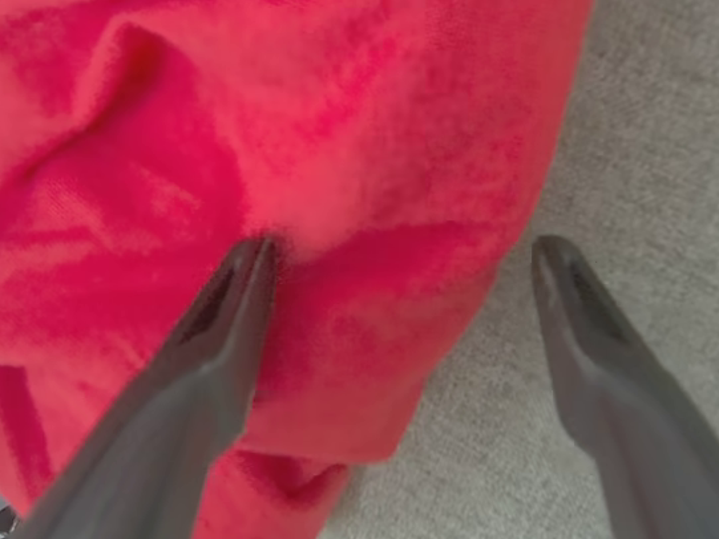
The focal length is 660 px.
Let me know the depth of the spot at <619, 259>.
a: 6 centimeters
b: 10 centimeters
b: 10 centimeters
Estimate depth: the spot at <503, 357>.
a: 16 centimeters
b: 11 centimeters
b: 11 centimeters
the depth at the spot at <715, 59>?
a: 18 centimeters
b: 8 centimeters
b: 8 centimeters
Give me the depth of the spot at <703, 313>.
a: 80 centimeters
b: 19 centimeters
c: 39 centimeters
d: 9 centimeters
d: 9 centimeters
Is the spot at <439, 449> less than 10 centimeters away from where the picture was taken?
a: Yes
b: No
b: No
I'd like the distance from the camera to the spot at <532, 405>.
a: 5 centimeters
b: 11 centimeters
b: 11 centimeters
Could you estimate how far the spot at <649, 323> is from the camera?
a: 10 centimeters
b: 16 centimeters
a: 10 centimeters
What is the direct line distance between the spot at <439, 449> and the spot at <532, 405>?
2 centimeters
